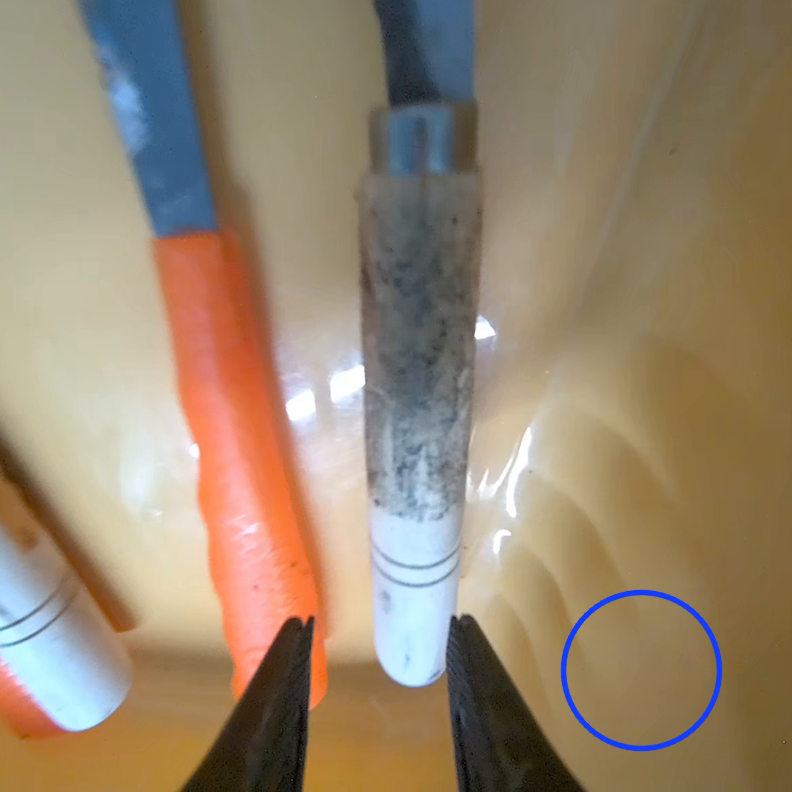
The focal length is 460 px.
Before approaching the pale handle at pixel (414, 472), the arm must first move 1cm to the right and 3cm up.
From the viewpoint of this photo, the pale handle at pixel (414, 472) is 9cm away.
